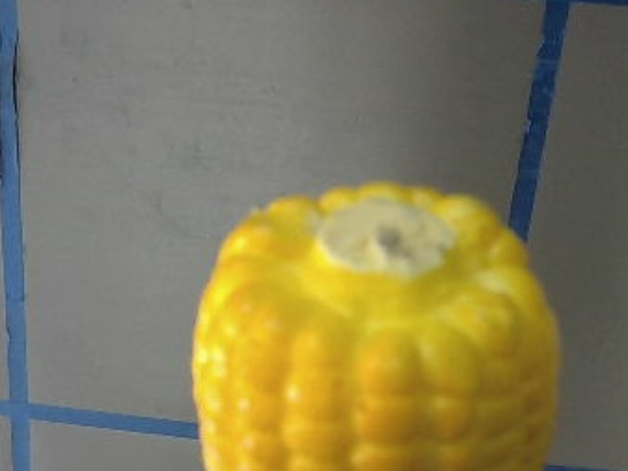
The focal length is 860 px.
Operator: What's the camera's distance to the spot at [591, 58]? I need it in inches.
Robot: 14 inches.
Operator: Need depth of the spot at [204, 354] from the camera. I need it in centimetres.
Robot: 10 centimetres.
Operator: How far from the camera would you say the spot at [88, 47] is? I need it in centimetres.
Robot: 38 centimetres.
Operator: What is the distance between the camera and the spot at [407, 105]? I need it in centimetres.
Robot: 38 centimetres.
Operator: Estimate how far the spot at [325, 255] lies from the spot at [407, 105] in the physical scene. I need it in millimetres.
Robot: 285 millimetres.
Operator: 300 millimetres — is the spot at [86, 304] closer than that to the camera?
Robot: Nope.
